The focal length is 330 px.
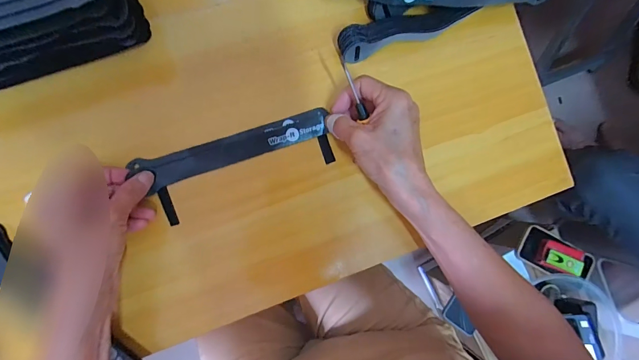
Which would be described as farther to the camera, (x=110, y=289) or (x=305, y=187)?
(x=305, y=187)

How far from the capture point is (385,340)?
0.39 meters

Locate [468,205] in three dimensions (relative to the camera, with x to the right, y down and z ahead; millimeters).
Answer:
(163, 28, 365)

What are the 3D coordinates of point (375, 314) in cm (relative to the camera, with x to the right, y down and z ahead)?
(6.8, 16.6, 41.1)

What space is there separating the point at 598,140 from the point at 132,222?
1134mm

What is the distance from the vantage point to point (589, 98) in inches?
37.33

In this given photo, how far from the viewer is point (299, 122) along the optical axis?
0.33m

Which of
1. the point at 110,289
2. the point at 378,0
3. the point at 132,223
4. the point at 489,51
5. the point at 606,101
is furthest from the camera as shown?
the point at 606,101

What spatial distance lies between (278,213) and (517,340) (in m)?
0.24

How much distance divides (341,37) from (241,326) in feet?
1.13

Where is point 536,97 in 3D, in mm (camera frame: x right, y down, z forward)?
(240, -91, 369)

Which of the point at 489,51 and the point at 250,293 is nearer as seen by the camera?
the point at 250,293

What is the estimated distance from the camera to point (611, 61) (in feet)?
3.02

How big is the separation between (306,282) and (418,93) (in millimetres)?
230

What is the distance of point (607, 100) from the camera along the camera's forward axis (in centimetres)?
96.0

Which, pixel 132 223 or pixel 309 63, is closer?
pixel 132 223

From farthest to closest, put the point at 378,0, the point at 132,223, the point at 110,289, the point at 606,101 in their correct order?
the point at 606,101 → the point at 378,0 → the point at 132,223 → the point at 110,289

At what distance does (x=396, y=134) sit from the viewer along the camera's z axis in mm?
276

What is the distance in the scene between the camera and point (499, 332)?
0.29 metres

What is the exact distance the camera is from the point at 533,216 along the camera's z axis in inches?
35.35

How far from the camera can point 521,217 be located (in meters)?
0.91

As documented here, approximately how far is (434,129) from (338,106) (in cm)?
11.7

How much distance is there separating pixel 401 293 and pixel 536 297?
0.17 metres
